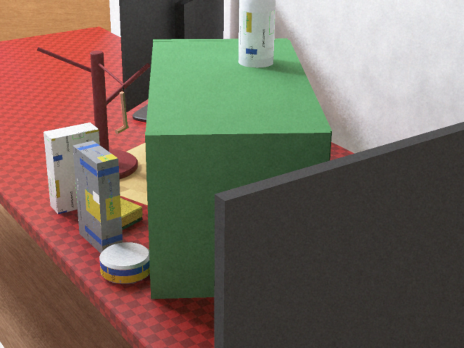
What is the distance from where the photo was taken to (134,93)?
1.828 metres

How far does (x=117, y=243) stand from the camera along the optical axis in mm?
1385

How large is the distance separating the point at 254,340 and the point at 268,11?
0.667 m

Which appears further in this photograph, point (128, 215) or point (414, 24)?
point (414, 24)

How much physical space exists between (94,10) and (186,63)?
259.9cm

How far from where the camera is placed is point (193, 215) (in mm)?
1239

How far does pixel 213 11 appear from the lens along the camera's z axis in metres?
2.137

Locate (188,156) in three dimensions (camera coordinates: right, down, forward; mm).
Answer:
(-63, -26, 1197)

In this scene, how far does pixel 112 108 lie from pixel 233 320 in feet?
3.982

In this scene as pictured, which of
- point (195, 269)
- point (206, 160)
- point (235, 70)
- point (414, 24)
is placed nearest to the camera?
point (206, 160)

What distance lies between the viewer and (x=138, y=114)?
79.28 inches

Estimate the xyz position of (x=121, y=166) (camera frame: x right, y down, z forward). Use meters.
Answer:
(-0.234, -0.016, 1.722)

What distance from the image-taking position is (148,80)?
187.9 cm

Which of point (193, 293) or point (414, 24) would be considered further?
point (414, 24)

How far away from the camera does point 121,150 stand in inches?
70.79

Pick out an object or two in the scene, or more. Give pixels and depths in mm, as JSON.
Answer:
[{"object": "box", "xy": [98, 195], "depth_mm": 1370}, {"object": "can", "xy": [125, 263], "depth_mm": 1327}]

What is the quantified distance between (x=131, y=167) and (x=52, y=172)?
0.231 meters

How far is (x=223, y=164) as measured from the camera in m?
1.206
